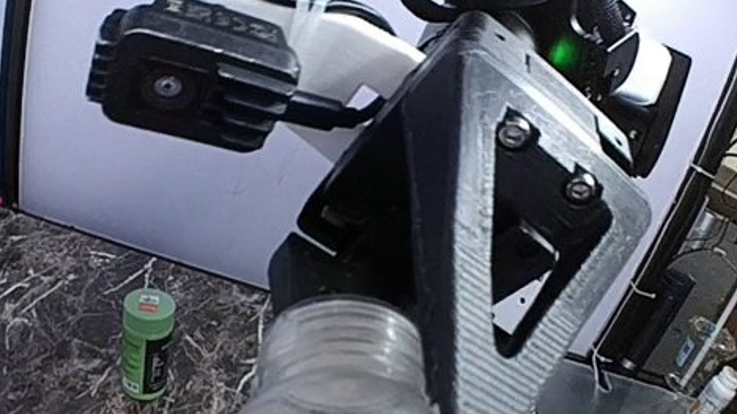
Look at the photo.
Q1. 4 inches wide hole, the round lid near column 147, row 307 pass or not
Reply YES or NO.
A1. YES

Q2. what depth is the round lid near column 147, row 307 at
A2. 47.9 centimetres

